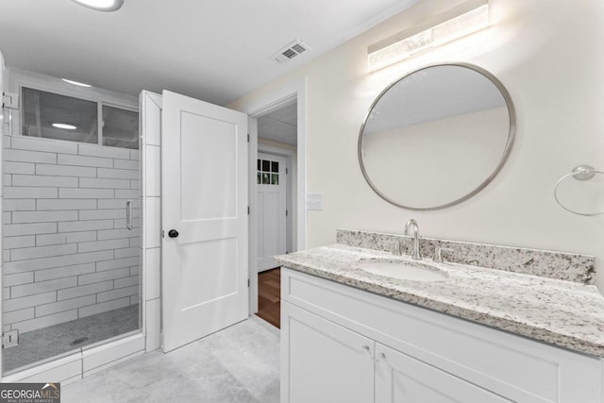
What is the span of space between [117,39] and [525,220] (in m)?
2.51

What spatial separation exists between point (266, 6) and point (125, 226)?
2427 mm

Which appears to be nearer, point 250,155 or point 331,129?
point 331,129

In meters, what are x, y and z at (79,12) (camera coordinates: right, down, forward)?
(-1.26, -1.07, 1.42)

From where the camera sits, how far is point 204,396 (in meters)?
1.50

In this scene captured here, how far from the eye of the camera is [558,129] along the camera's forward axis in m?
0.99

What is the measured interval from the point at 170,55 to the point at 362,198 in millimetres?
1721

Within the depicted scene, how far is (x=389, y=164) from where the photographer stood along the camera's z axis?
1479mm

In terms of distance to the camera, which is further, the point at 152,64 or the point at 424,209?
the point at 152,64

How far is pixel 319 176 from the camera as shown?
1.85m

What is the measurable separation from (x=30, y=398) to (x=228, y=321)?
4.15 ft

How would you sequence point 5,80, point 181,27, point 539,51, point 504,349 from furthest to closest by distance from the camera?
point 5,80 → point 181,27 → point 539,51 → point 504,349

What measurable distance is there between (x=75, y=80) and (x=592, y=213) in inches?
138

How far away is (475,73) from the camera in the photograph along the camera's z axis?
3.87ft

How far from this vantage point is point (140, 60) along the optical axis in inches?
74.9

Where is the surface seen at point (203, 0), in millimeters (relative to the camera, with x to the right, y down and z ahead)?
(-523, -1066, 1333)

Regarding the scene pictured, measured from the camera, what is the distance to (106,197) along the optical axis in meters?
2.48

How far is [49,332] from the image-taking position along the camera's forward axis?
2.10m

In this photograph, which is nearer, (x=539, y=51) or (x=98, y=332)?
(x=539, y=51)

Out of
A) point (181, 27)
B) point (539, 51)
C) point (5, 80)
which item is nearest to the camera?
point (539, 51)

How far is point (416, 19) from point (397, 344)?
5.15 ft

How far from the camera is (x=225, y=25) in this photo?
1.53m

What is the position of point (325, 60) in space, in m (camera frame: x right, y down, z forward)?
(0.17, -1.01, 1.80)
